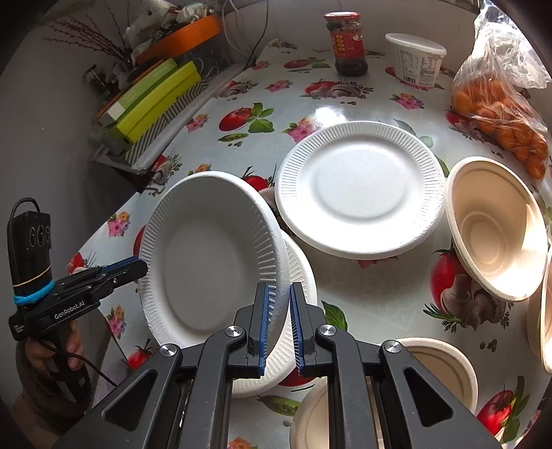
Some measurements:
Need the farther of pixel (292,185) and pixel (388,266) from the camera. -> Pixel (292,185).
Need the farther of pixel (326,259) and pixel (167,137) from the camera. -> Pixel (167,137).
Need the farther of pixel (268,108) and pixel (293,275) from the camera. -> Pixel (268,108).
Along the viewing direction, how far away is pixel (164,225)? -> 0.180 m.
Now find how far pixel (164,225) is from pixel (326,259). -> 0.153 m.
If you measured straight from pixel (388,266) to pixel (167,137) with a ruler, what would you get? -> 0.509 m.
